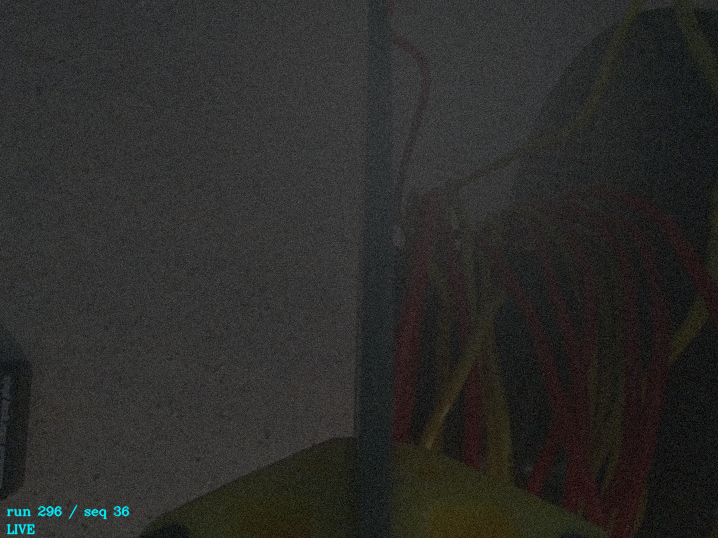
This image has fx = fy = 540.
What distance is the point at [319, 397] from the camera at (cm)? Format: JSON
{"estimate_cm": 33}
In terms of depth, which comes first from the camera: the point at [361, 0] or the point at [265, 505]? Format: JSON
{"estimate": "point at [265, 505]"}
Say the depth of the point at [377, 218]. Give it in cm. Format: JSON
{"estimate_cm": 6}
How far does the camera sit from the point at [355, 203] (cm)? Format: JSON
{"estimate_cm": 34}
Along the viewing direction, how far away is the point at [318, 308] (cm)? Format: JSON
{"estimate_cm": 33}
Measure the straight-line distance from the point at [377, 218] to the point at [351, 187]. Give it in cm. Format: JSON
{"estimate_cm": 28}
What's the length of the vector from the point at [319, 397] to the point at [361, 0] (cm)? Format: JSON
{"estimate_cm": 25}
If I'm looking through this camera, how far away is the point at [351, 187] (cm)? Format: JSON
{"estimate_cm": 34}
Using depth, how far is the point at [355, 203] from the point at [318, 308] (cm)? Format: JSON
{"estimate_cm": 7}
